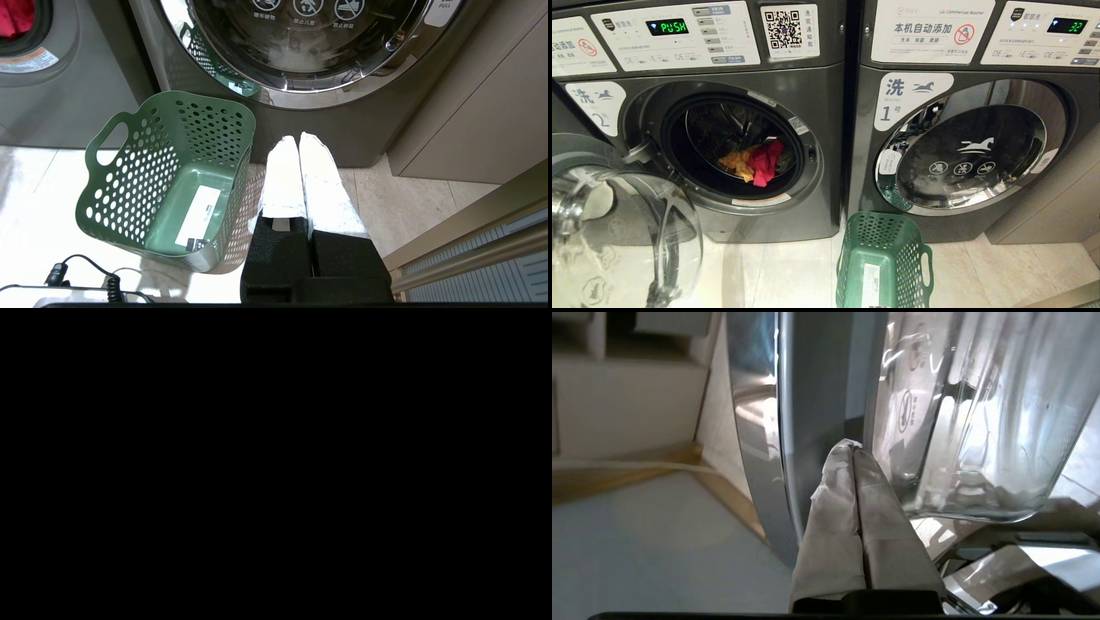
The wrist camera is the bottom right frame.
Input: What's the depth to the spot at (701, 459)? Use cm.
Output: 156.4 cm, roughly.
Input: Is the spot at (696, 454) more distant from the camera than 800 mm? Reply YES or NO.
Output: YES
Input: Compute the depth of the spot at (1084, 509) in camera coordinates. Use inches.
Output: Roughly 27.1 in from the viewpoint.
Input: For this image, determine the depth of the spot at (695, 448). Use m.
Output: Its depth is about 1.564 m.
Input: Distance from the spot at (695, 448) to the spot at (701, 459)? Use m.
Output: About 0.070 m.
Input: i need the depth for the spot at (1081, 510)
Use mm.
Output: Approximately 691 mm.
